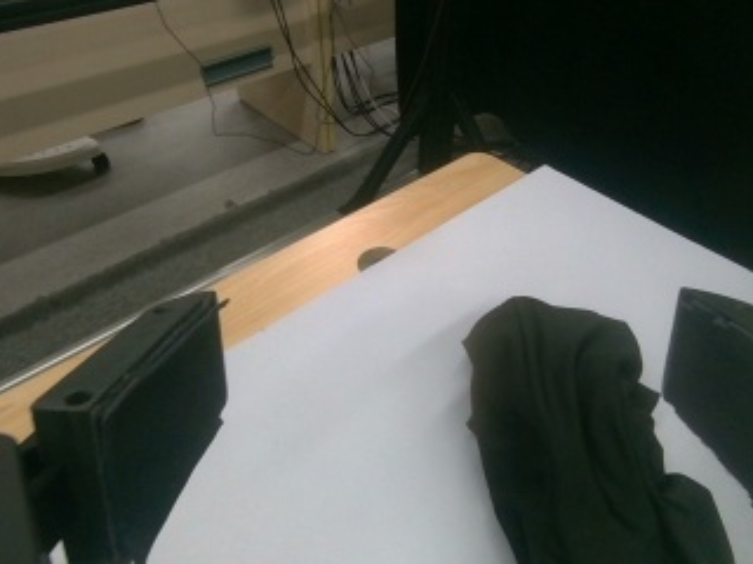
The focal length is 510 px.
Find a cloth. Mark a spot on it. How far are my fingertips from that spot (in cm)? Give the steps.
Where the fingertips would meet: pixel (432, 316), depth ≈ 11.4 cm
Cloth: pixel (577, 433), depth ≈ 26.4 cm
Ahead = object depth − fingertip depth = 26.4 − 11.4 = 15.0 cm
Right of the fingertips ≈ 8.8 cm
Down from the fingertips ≈ 7.1 cm
Distance = √(ahead² + right² + down²) = √(15.0² + 8.8² + 7.1²) = 18.8 cm
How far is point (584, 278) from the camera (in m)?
0.486
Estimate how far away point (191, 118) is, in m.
1.927
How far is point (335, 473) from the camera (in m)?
0.348
